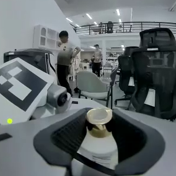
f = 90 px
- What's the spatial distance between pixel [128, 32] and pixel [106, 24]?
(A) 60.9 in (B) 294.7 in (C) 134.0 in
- A
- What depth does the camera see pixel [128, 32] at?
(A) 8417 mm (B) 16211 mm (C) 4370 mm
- C
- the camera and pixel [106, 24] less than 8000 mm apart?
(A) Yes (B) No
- A
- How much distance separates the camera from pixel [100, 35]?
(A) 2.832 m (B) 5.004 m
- B
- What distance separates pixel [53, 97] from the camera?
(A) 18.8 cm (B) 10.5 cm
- B
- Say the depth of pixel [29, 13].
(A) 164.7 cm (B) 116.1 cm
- A
